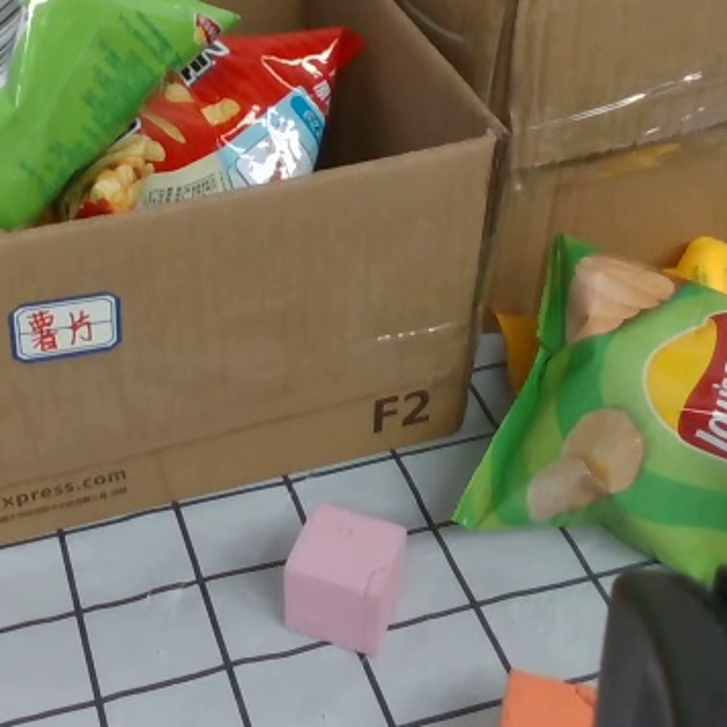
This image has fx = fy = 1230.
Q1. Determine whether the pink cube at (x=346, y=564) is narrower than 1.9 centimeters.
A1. nope

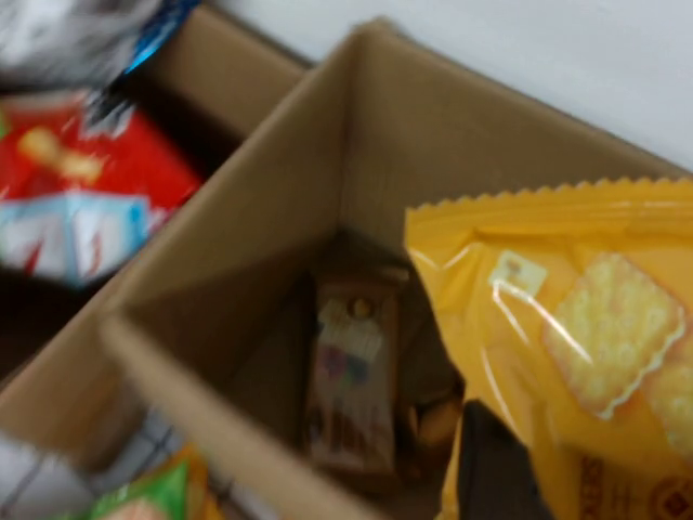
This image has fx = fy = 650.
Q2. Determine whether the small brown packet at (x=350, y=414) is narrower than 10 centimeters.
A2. yep

